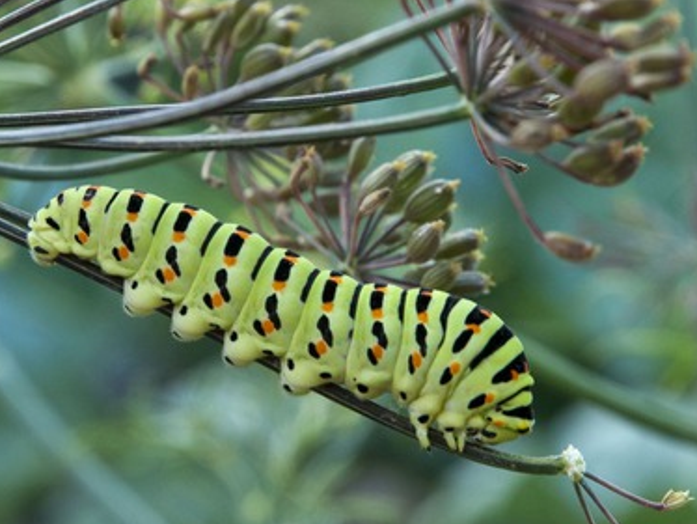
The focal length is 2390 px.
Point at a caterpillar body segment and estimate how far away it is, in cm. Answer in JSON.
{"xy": [300, 314], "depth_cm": 19.6}
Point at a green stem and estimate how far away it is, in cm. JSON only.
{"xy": [142, 140], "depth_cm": 17.4}
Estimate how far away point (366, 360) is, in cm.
19.3
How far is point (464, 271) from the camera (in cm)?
19.3
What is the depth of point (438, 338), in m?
0.192
